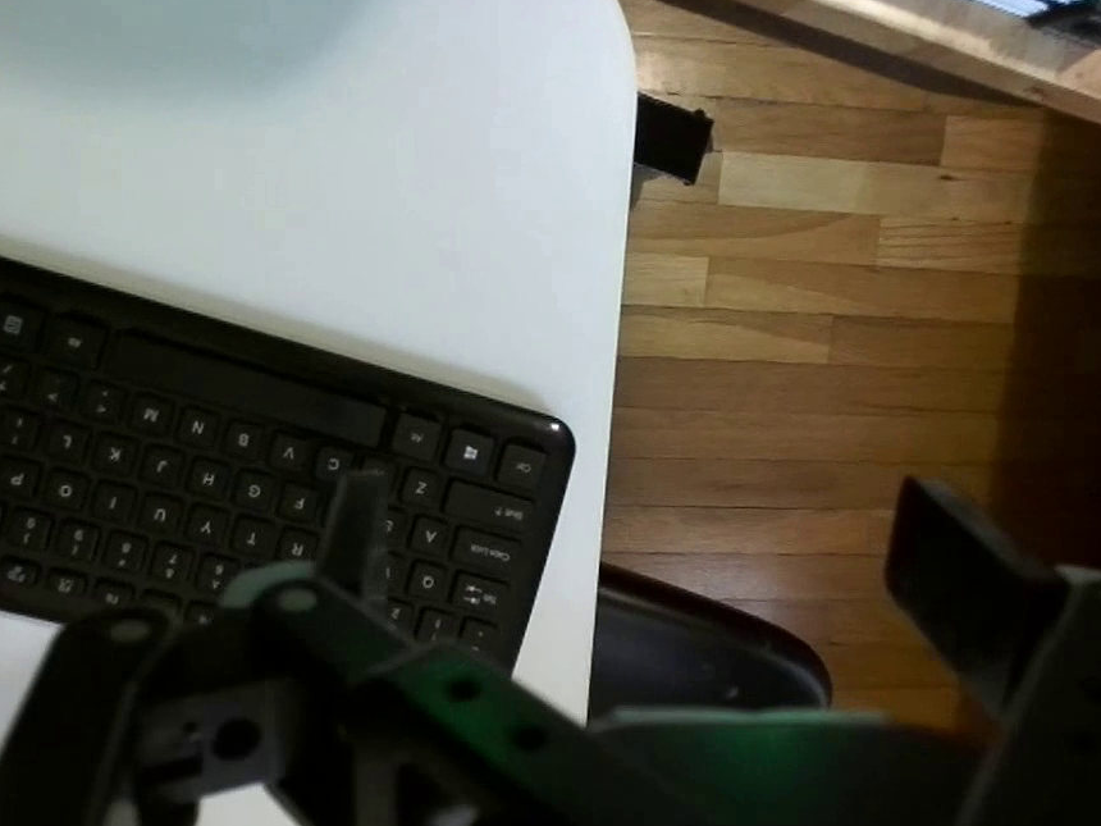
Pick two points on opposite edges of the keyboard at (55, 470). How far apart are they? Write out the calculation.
Real size ≈ 13.7 cm
Edge pixels: (16, 612), (107, 289)
Size in the image = √((107 - 16)² + (612 - 289)²) = 336 px
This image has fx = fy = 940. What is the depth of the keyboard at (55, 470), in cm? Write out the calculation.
Distance = focal length × real size / size in the image = 940 × 13.7 / 336 = 38.3 cm
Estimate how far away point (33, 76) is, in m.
0.37
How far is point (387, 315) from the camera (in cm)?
40.1
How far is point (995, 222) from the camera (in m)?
1.17
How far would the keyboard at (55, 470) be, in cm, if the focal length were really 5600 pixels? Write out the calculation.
Distance = focal length × real size / size in the image = 5600 × 13.7 / 336 = 228.3 cm
